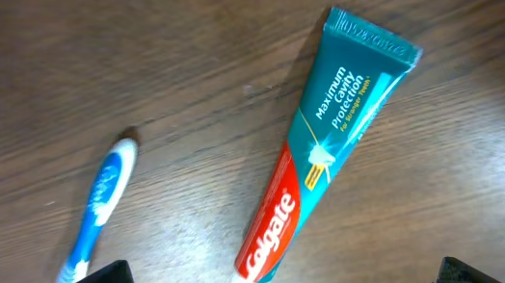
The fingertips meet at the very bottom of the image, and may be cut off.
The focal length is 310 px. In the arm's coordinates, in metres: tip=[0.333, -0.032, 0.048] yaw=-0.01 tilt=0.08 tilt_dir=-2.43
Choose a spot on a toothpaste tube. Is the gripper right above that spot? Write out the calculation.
Toothpaste tube: at (365, 60)
Where the gripper would land: (291, 201)
Offset right in the picture ≈ 0.025 m
Offset up in the picture ≈ 0.055 m
Picture right, in the arm's axes = (cos(yaw), sin(yaw)) = (cos(-0.01), sin(-0.01)) = (1.000, -0.010)
Picture up, in the arm's axes = (-sin(yaw), cos(yaw)) = (0.010, 1.000)
Move = offset right × picture right + offset up × picture up = 0.025 × (1.000, -0.010) + 0.055 × (0.010, 1.000) = (0.026, 0.055) m
Goal = tip + move = (0.333, -0.032) + (0.026, 0.055) = (0.359, 0.023) m
Length of the move = √(0.026² + 0.055²) = 0.061 m
Lined up (within 0.02 m)? 0.061 ≥ 0.02, so no
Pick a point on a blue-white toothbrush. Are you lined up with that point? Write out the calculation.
Blue-white toothbrush: at (110, 180)
Where the gripper would land: (291, 201)
Offset right in the picture ≈ -0.079 m
Offset up in the picture ≈ 0.002 m
Picture right, in the arm's axes = (cos(yaw), sin(yaw)) = (cos(-0.01), sin(-0.01)) = (1.000, -0.010)
Picture up, in the arm's axes = (-sin(yaw), cos(yaw)) = (0.010, 1.000)
Move = offset right × picture right + offset up × picture up = -0.079 × (1.000, -0.010) + 0.002 × (0.010, 1.000) = (-0.079, 0.003) m
Goal = tip + move = (0.333, -0.032) + (-0.079, 0.003) = (0.254, -0.029) m
Length of the move = √((-0.079)² + 0.003²) = 0.079 m
Lined up (within 0.02 m)? 0.079 ≥ 0.02, so no
